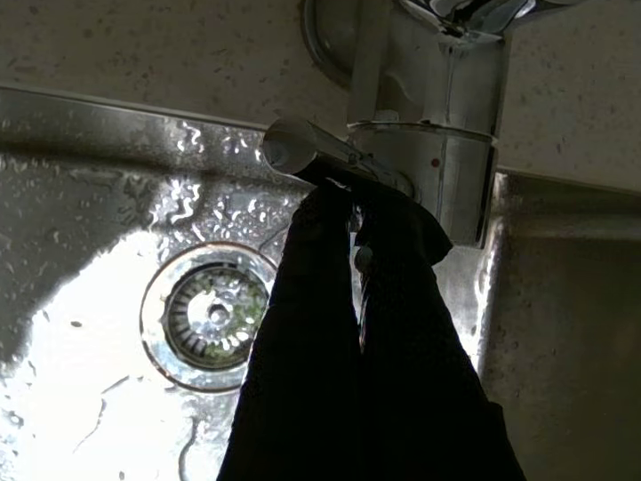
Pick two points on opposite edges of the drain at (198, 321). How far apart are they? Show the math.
Physical size ≈ 11.2 cm
Opposite edges: (179, 383), (224, 243)
Apparent size = sqrt((224 - 179)^2 + (383 - 243)^2) = 147 px
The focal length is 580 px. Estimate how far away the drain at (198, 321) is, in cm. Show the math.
Distance from the camera = focal length * physical size / apparent size = 580 * 11.2 / 147 = 44.2 cm
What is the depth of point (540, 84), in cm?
26.3
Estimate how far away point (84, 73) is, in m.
0.207
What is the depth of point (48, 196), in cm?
40.5
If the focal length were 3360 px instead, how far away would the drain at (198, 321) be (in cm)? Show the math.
Distance from the camera = focal length * physical size / apparent size = 3360 * 11.2 / 147 = 256.0 cm
